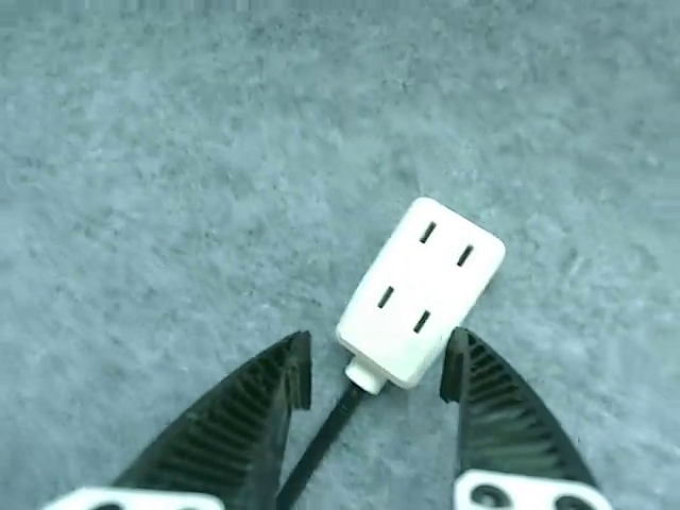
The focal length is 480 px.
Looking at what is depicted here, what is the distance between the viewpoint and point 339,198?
6.41 inches

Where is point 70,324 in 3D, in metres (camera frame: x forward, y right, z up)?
(0.168, -0.098, -0.024)

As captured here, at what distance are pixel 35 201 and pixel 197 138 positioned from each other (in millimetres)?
67

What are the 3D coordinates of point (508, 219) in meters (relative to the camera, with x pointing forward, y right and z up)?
(0.153, 0.049, 0.011)

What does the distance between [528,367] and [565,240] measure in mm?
40

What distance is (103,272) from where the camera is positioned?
0.558 feet

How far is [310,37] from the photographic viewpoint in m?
0.180

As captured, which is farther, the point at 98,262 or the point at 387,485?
the point at 98,262

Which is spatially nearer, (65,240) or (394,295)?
(394,295)

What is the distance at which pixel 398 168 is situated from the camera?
162mm

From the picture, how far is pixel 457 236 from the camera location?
0.132 m

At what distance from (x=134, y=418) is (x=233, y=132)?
0.339 feet

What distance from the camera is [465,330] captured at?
12.5 cm

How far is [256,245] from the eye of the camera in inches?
6.43

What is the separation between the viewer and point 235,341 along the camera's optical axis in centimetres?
15.7

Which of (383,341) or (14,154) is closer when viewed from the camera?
(383,341)

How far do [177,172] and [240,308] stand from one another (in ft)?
0.186

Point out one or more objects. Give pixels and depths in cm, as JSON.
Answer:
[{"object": "white outlet block", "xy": [423, 289], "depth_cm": 13.1}]
